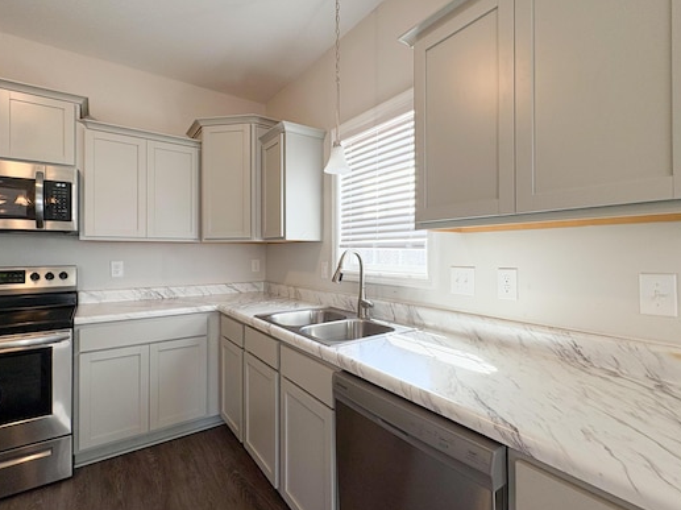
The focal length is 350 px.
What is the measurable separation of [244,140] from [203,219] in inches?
27.5

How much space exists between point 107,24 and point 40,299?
185 centimetres

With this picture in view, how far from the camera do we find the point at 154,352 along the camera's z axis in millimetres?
2328

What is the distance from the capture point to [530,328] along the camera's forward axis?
4.27ft

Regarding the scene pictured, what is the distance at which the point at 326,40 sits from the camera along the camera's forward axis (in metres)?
2.40

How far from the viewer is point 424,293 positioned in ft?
5.83

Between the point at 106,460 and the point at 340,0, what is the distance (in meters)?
3.13

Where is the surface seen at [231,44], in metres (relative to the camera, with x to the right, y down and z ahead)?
(-0.78, -1.50, 2.48)

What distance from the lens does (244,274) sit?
11.0ft

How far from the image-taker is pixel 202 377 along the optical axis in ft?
8.24

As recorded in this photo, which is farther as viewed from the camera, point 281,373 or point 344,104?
point 344,104

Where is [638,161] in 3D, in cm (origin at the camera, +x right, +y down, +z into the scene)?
(71, -22, 84)

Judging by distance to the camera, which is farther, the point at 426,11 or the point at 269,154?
the point at 269,154

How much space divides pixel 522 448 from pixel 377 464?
0.54 metres

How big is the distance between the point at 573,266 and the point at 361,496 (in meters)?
1.07

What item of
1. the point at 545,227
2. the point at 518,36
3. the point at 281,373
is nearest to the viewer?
the point at 518,36

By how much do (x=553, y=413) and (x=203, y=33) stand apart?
9.21 feet

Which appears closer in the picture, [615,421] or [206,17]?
[615,421]

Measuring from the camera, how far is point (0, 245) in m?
2.34

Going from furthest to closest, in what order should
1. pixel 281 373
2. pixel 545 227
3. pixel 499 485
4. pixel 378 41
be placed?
pixel 378 41 → pixel 281 373 → pixel 545 227 → pixel 499 485

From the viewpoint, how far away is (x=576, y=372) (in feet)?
3.61

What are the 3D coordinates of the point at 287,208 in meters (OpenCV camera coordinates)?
(-0.37, -0.33, 2.47)

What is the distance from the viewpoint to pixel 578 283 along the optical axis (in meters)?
1.20
